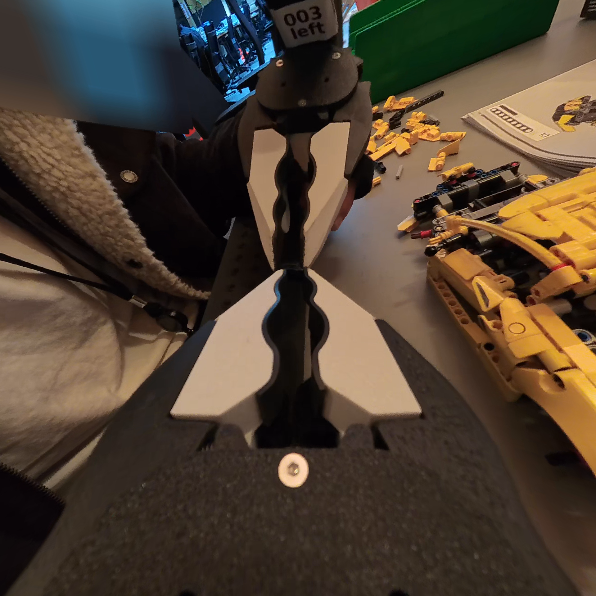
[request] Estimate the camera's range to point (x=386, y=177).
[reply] 313 mm.
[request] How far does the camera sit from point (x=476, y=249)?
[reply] 167 mm.
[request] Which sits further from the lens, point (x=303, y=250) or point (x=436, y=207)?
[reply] Point (x=436, y=207).
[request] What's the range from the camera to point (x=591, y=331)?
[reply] 119 mm.
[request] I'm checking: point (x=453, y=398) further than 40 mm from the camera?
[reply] Yes.
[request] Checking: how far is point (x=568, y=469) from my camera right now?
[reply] 118 mm.
